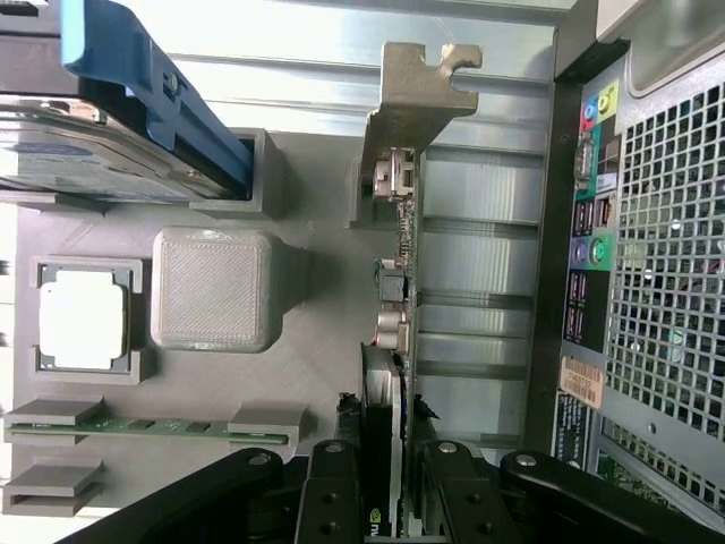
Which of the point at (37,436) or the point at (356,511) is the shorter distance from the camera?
The point at (356,511)

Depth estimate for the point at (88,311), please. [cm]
22.3 centimetres

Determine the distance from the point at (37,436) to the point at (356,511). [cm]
21.2 centimetres

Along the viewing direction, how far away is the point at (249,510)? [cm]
9.3 centimetres

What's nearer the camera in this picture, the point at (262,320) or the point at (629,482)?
The point at (262,320)

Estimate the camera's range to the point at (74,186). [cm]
18.8 centimetres

